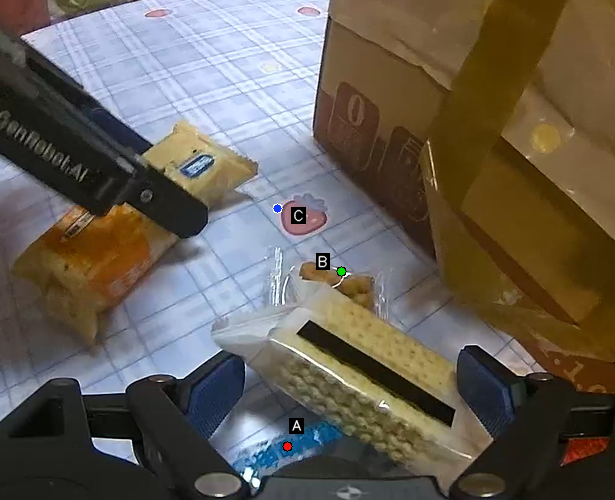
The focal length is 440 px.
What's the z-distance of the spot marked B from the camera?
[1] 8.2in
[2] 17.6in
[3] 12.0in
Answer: [1] 8.2in
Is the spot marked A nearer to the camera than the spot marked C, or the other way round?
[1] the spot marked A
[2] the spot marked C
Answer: [1] the spot marked A
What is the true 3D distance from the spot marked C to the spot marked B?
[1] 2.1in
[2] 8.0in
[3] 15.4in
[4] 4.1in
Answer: [1] 2.1in
